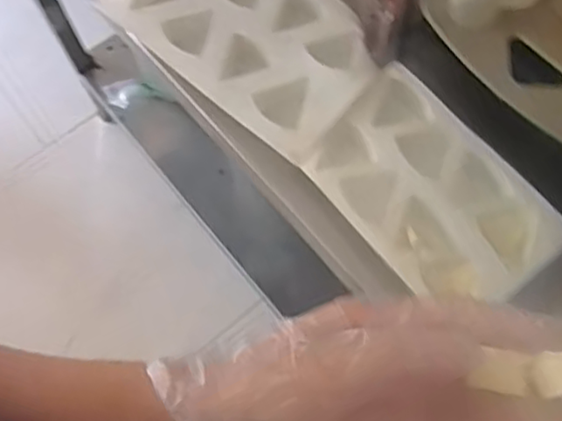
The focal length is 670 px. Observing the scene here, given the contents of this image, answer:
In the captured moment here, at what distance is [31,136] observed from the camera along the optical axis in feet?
4.961

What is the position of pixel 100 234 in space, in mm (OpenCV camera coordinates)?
(-388, 51, 1474)

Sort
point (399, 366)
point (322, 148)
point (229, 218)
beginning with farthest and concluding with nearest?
point (229, 218)
point (322, 148)
point (399, 366)

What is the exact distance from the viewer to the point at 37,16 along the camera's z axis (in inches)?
58.84

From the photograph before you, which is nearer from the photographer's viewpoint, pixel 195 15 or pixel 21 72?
pixel 195 15

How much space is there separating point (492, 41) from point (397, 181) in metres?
0.143

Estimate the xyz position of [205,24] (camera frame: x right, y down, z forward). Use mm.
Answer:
(-74, -184, 664)

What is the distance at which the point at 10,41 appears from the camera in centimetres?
154.8

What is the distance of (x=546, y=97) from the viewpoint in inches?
20.75

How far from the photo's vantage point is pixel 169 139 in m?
1.345

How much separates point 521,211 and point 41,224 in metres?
1.143

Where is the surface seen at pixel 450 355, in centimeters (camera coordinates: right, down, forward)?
(6.5, 5.6, 26.0)

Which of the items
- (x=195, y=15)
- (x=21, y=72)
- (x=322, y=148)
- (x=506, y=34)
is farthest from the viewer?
(x=21, y=72)

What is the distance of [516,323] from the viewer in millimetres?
273

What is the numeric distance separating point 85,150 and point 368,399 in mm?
1350

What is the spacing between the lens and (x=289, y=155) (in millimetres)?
597

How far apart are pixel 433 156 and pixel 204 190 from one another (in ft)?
2.770

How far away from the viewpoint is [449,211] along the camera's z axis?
1.915ft

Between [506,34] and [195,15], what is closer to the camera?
[506,34]

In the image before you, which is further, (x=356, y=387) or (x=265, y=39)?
(x=265, y=39)

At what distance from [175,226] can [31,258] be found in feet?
0.990

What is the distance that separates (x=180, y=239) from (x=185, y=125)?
0.281 m

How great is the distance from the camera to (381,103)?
2.016ft
